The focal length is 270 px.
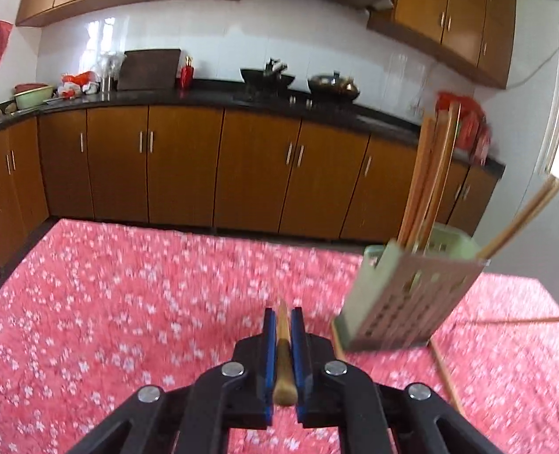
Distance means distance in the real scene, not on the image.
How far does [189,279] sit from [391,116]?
6.750ft

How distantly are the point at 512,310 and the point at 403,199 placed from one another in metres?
1.279

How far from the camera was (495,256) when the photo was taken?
156.6 centimetres

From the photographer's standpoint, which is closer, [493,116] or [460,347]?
[460,347]

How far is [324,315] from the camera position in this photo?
1.077 feet

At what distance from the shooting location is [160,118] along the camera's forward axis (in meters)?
1.204

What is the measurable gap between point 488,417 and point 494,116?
7.753 feet

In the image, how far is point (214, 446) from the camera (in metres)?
0.045

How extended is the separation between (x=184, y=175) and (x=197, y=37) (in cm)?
103.0

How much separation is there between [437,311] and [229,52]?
189.9 centimetres

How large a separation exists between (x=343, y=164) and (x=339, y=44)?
978 mm

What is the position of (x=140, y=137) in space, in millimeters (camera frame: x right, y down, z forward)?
(-724, -482, 1231)

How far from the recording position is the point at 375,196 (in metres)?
1.573

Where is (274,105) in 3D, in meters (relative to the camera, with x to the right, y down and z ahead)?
(-0.029, -0.634, 1.309)

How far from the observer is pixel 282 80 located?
4.463 feet

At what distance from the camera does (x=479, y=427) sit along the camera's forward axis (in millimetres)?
186

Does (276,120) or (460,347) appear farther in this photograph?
(276,120)

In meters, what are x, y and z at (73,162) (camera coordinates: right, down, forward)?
(-1.202, -0.409, 1.221)

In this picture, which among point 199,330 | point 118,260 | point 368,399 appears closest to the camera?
point 368,399

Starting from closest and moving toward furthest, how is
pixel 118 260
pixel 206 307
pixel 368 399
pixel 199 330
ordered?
pixel 368 399, pixel 199 330, pixel 206 307, pixel 118 260

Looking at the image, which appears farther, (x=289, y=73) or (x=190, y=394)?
(x=289, y=73)

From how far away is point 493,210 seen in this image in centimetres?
163.0

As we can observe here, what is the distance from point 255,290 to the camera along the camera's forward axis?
34.4 centimetres
